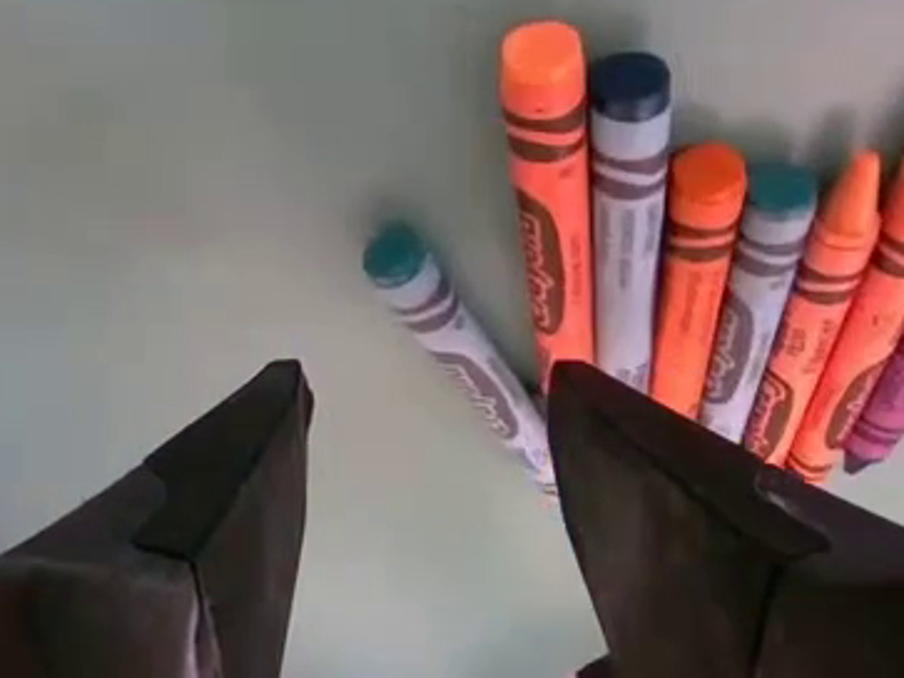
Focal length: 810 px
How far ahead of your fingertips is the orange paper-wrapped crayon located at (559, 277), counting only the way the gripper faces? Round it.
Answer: 0.02 m
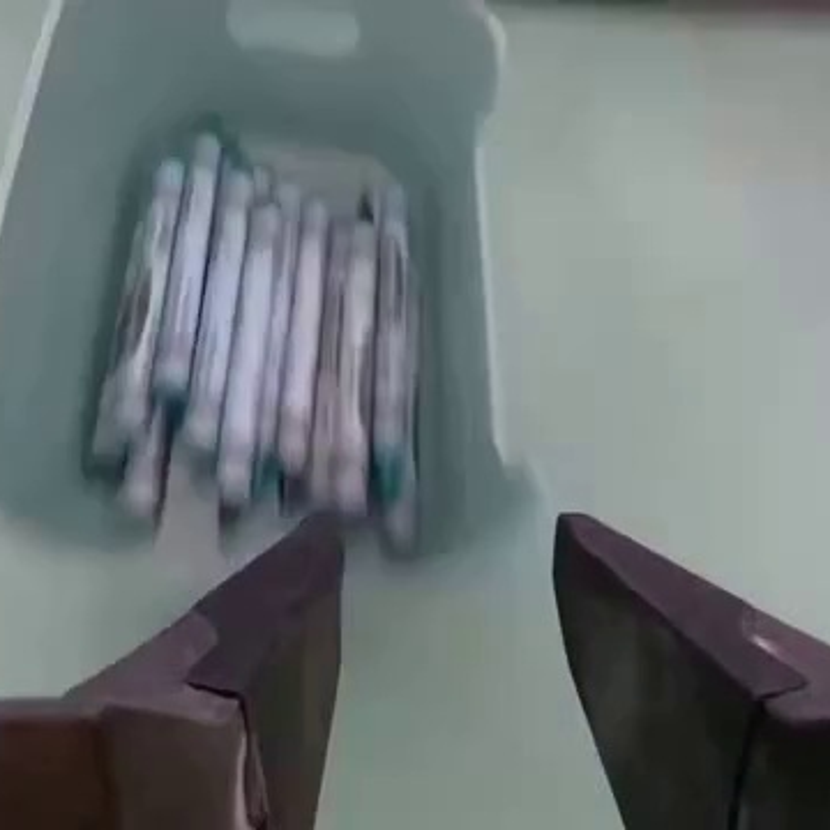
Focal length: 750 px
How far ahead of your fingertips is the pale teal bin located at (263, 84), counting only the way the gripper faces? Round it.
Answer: 0.12 m
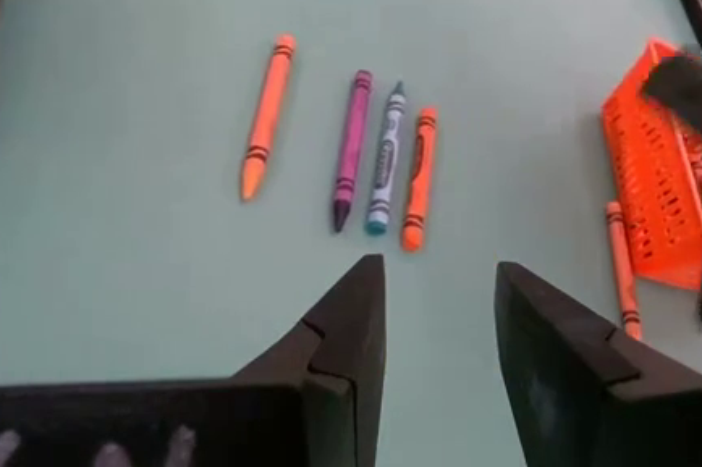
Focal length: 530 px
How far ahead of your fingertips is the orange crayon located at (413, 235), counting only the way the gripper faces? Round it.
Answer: 0.12 m
